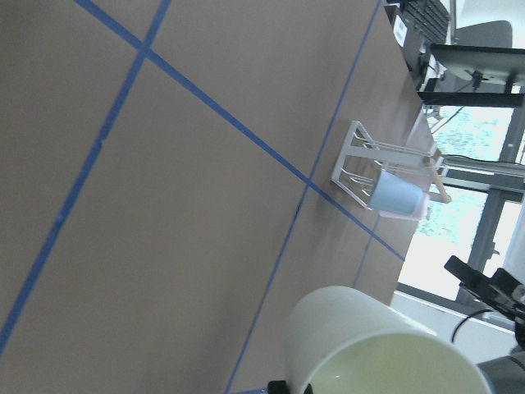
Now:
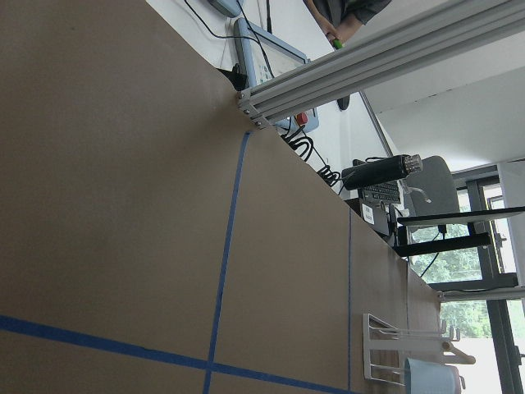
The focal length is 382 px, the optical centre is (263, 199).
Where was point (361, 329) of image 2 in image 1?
[344, 134]
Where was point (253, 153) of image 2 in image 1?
out of view
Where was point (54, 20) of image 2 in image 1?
out of view
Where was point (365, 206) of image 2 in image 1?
[400, 20]
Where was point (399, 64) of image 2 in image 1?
out of view
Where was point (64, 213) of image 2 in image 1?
out of view
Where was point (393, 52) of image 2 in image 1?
out of view
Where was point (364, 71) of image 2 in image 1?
out of view
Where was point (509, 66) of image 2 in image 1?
out of view
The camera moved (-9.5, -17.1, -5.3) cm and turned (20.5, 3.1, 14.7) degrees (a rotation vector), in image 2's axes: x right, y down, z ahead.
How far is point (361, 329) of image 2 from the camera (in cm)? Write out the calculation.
Same point in image 1: (344, 134)
Lens distortion: small
Corrected for the turn = (344, 134) rotated by (-20.5, -3.1, -14.7) degrees = (321, 255)
Shift in y = 255 - 329 = -74 px
Pixels from centre = 255 - 199 = 56 px
Depth = (focal length * move down - pixels from centre * move ahead) / shift = (382 * (-17.1) - 56 * (-5.3)) / (-74) = (-6532.2 - (-296.8)) / (-74) = -6235.4 / (-74) = 84.3 cm
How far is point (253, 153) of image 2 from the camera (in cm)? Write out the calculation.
Same point in image 1: out of view, so can't triangulate
Estimated depth: about 61.7 cm
